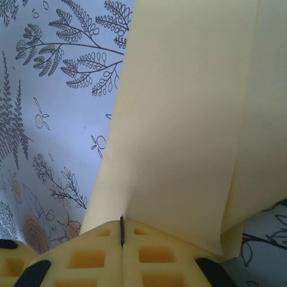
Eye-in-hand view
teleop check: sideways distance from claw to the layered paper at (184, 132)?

I'd say 1.7 cm right.

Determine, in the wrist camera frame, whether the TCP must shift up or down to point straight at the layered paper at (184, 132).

Up from the camera's view.

